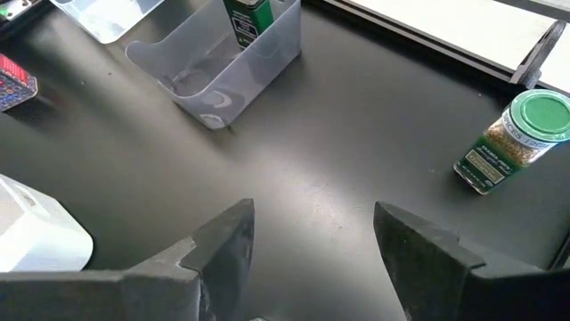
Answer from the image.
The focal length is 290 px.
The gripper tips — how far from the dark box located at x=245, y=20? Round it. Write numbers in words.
Thirty-three centimetres

